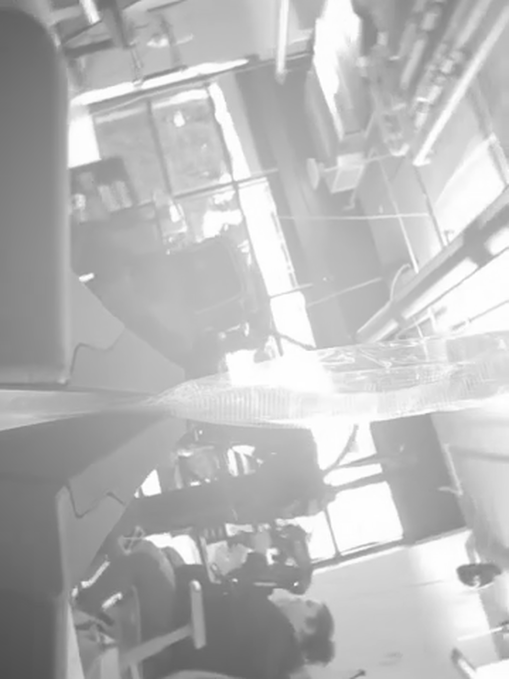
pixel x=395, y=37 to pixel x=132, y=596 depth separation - 5.7ft
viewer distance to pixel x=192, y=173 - 16.3ft
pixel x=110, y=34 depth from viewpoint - 12.6ft
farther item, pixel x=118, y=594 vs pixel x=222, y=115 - Pixel x=222, y=115
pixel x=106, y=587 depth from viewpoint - 6.2ft
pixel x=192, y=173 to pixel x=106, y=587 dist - 13.7ft
